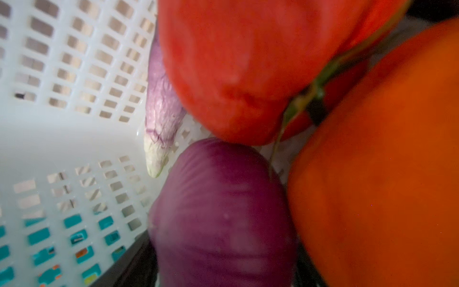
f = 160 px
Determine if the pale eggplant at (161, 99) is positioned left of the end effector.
yep
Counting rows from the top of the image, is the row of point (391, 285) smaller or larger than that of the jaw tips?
larger
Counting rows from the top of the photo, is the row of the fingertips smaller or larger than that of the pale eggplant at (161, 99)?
larger
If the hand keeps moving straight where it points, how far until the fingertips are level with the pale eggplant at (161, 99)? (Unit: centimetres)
4.4 cm
